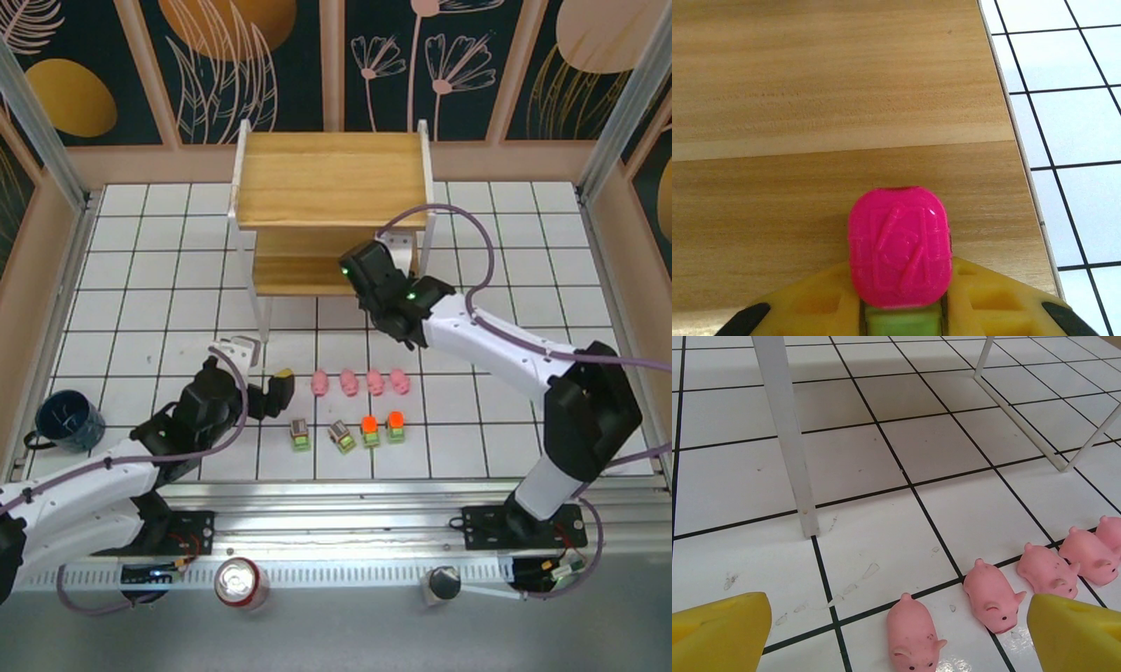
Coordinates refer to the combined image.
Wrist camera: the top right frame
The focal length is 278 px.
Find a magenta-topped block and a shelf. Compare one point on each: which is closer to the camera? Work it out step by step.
Magenta-topped block: at (897, 244), depth ≈ 6.4 cm
Shelf: at (813, 105), depth ≈ 13.2 cm
Compare the depths: 6.4 < 13.2
Closer: magenta-topped block
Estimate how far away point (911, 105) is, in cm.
13.1
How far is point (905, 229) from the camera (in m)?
0.06
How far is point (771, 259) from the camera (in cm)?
10.4
